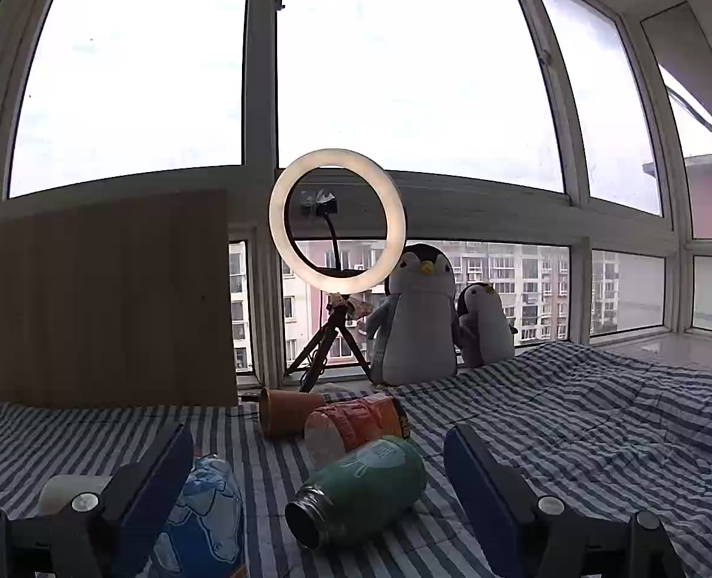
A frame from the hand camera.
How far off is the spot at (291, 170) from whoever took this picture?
approx. 0.624 meters

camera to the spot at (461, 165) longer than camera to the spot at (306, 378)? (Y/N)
Y

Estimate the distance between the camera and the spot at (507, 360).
approx. 0.744 meters

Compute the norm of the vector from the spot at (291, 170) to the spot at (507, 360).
approx. 0.572 meters

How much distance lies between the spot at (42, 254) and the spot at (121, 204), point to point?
approx. 0.200 meters

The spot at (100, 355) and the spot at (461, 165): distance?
approx. 0.922 meters

